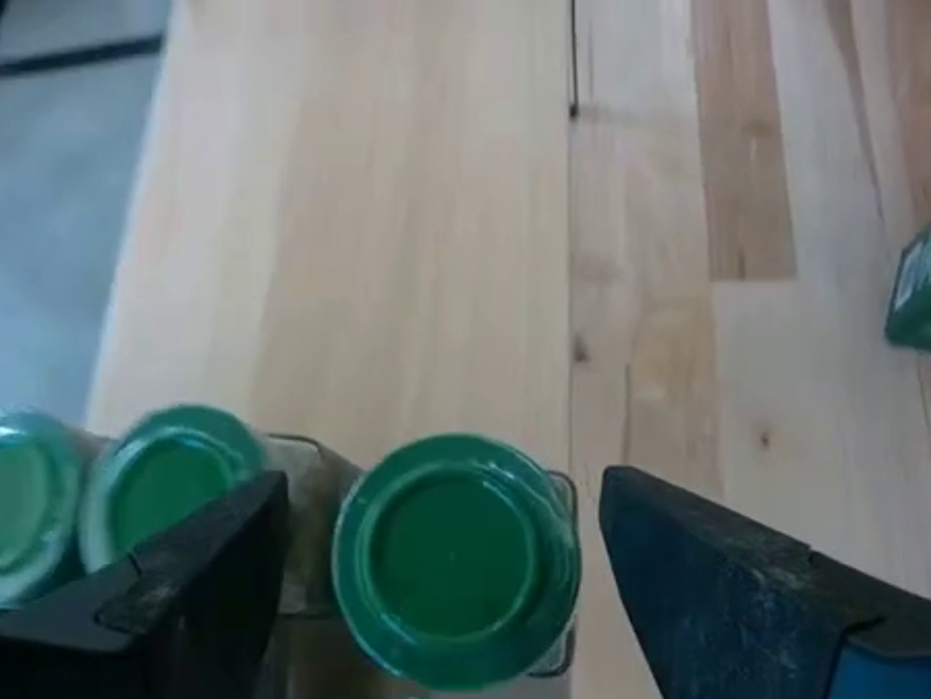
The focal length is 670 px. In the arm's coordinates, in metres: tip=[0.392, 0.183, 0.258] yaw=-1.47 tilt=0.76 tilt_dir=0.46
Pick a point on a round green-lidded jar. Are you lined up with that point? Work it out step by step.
Round green-lidded jar: pixel (455, 554)
Where the gripper would land, going straight down: (458, 503)
Gap right in the picture ≈ -0.001 m
Gap up in the picture ≈ -0.008 m
Picture right, in the arm's axes = (cos(yaw), sin(yaw)) = (cos(-1.47), sin(-1.47)) = (0.101, -0.995)
Picture up, in the arm's axes = (-sin(yaw), cos(yaw)) = (0.995, 0.101)
Move = gap right * picture right + gap up * picture up = -0.001 * (0.101, -0.995) + (-0.008) * (0.995, 0.101) = (-0.008, 0.000) m
Target = tip + move = (0.392, 0.183) + (-0.008, 0.000) = (0.384, 0.183) m
Distance to move = sqrt((-0.008)^2 + 0.000^2) = 0.008 m
Lined up (within 0.02 m)? 0.008 < 0.02, so yes
